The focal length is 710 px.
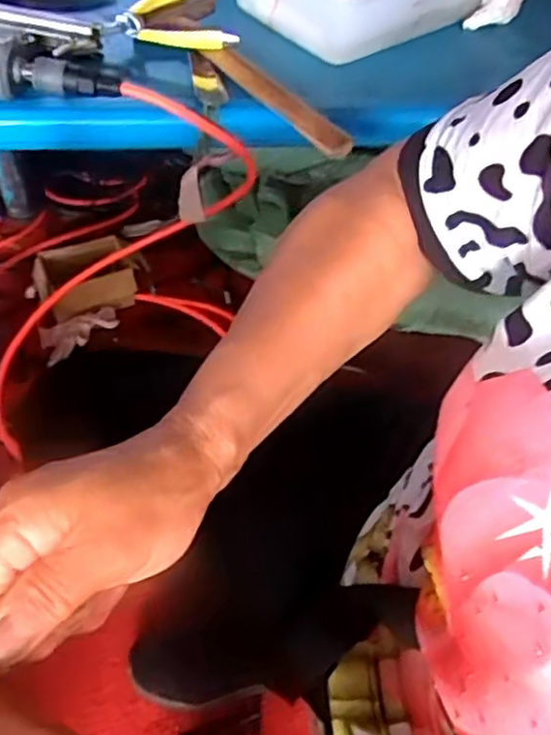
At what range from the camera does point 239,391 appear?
29.9 centimetres

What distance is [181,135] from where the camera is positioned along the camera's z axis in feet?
2.040

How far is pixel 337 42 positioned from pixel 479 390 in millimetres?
505

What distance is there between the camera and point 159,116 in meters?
0.606

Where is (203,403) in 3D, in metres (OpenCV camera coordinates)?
(-0.030, 0.015, 0.293)

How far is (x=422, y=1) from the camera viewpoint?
2.252 feet

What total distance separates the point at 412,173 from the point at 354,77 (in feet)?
1.278

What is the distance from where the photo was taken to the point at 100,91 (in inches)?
23.16

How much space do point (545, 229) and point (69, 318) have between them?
882 mm

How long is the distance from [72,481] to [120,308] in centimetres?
86.0

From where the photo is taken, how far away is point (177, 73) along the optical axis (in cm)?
63.6

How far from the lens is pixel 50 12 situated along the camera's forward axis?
0.695 meters

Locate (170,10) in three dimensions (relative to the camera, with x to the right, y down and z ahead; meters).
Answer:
(-0.106, -0.360, 0.689)

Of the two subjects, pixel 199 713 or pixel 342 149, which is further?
pixel 199 713

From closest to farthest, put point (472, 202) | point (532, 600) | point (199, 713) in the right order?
point (532, 600)
point (472, 202)
point (199, 713)

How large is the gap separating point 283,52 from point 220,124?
0.417 ft

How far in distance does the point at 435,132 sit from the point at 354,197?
0.161ft

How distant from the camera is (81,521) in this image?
0.827 feet

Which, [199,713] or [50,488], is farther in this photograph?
[199,713]

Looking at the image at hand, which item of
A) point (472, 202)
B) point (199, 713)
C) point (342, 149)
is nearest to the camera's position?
point (472, 202)

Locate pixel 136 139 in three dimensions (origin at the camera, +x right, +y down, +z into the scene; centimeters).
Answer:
(-12.6, -20.6, 62.4)

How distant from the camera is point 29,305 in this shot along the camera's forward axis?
3.691 feet

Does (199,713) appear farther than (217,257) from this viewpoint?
No
